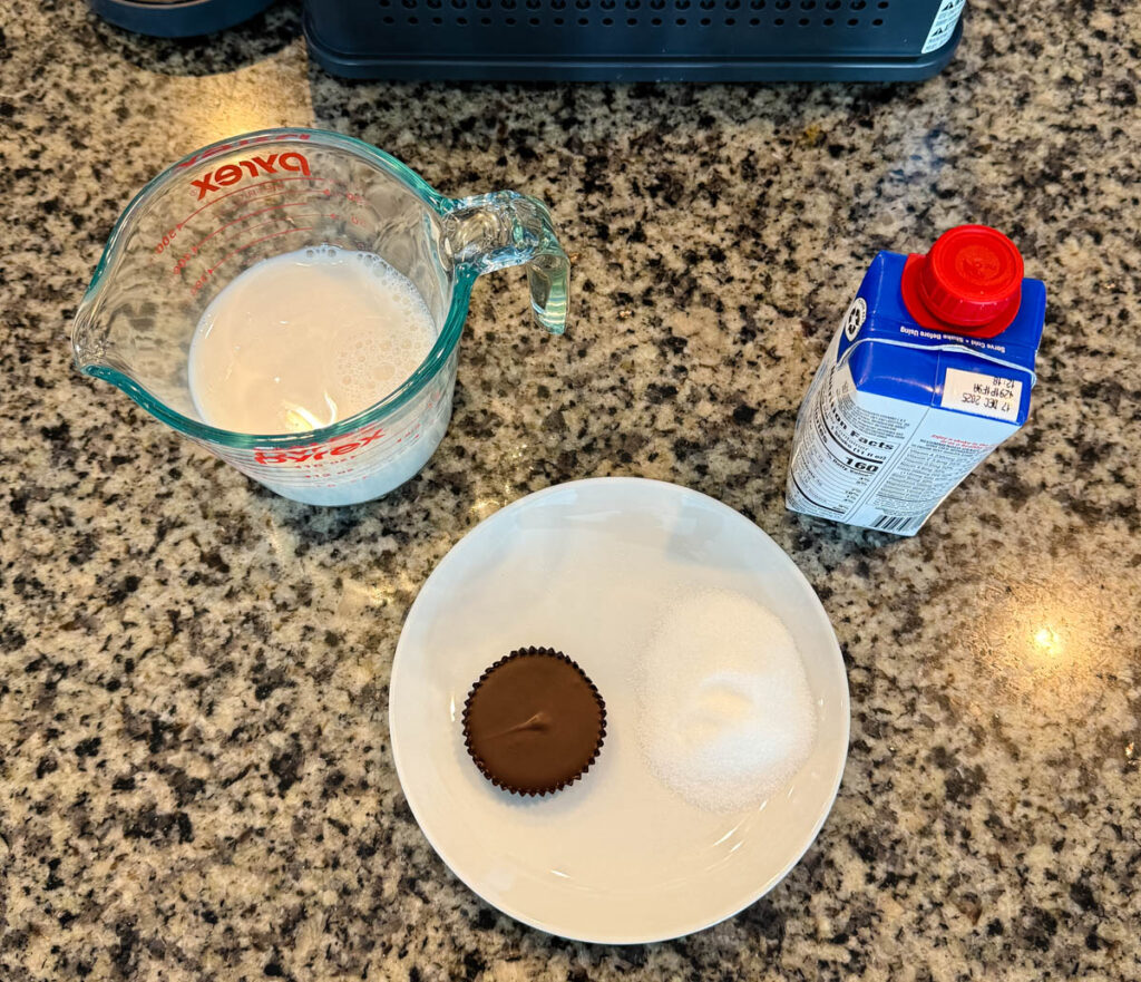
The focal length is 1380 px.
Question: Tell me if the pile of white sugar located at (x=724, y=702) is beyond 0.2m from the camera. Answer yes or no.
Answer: yes

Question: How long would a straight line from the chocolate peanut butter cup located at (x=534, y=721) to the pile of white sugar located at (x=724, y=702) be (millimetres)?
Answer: 64mm

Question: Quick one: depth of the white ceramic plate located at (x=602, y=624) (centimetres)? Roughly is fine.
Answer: 48cm

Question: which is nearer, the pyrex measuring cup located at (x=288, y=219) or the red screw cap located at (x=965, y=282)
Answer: the red screw cap

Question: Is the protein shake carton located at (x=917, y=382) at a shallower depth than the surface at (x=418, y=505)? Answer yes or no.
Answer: yes

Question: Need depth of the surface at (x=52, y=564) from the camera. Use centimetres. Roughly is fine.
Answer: 50cm

